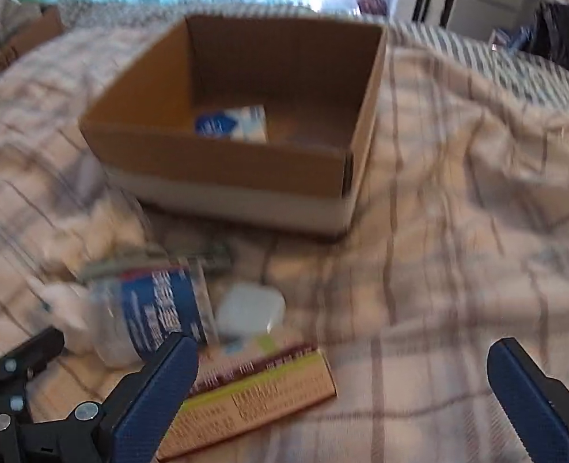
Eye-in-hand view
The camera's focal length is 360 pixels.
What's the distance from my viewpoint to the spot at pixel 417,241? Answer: Estimated at 26.1 cm.
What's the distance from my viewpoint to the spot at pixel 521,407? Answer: Estimated at 6.9 cm.
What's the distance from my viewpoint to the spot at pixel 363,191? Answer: Estimated at 31.0 cm.
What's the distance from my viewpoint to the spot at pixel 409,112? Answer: Estimated at 36.9 cm.
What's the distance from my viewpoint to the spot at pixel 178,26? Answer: Estimated at 32.8 cm.
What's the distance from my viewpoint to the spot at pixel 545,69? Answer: Estimated at 47.5 cm.
